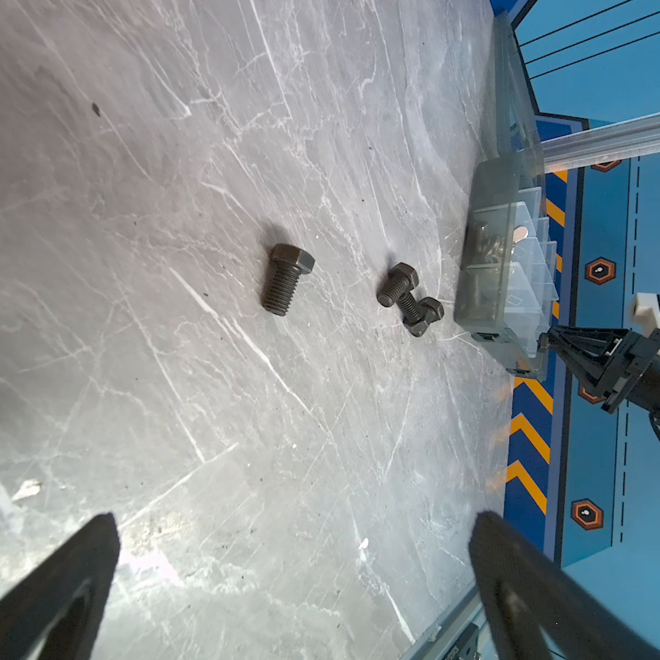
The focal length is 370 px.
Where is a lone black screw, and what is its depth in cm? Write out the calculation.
Position in the image: (288, 279)
Opposite edges: (263, 306), (298, 247)
Apparent size = √((298 - 263)² + (306 - 247)²) = 69 px
Actual size ≈ 3.5 cm
Distance = focal length · actual size / apparent size = 370 · 3.5 / 69 = 18.8 cm
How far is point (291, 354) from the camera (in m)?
0.22
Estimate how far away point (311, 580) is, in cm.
24.4
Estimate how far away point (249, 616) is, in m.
0.20
